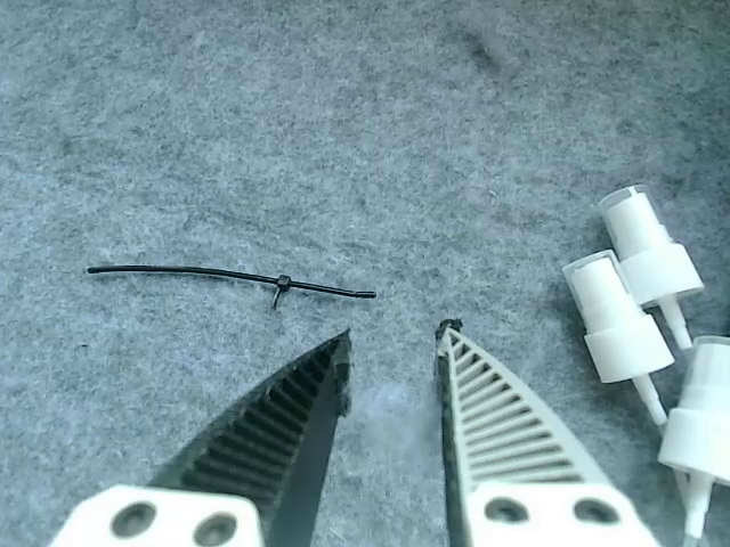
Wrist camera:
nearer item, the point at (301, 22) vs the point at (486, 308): The point at (486, 308)
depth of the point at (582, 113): 211 mm
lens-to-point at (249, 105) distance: 221 mm
